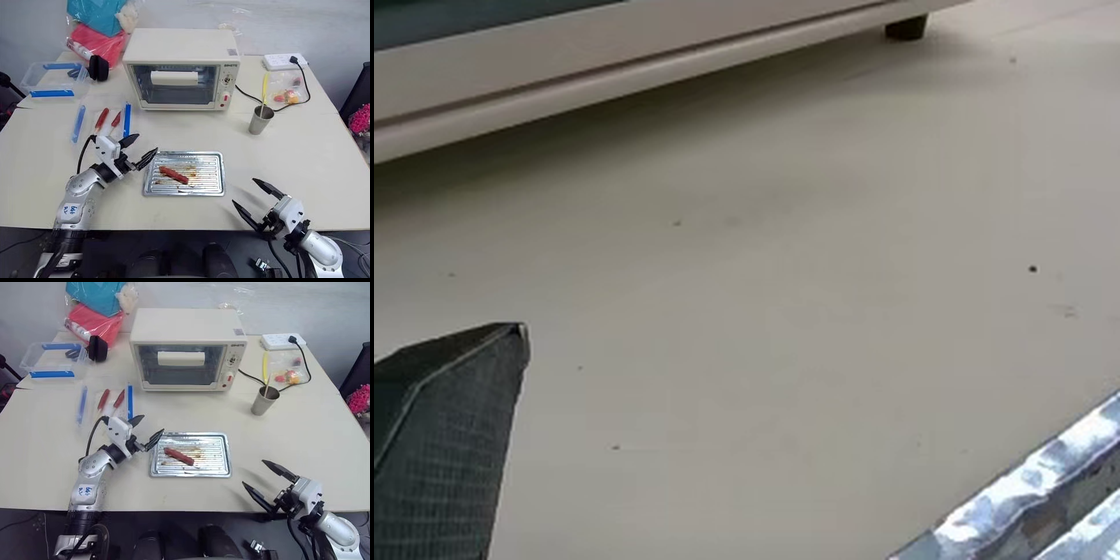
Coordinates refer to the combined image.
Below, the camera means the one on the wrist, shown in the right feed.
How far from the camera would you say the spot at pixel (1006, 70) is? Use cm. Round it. Somewhere near 39 centimetres.
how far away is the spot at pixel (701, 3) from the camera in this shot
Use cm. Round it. About 31 centimetres.
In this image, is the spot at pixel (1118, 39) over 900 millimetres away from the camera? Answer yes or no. No
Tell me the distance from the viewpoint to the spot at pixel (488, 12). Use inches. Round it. The spot at pixel (488, 12) sits about 11 inches away.
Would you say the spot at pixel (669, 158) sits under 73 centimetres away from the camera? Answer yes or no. Yes
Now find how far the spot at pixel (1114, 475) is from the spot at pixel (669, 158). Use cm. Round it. Around 19 centimetres, point to point.
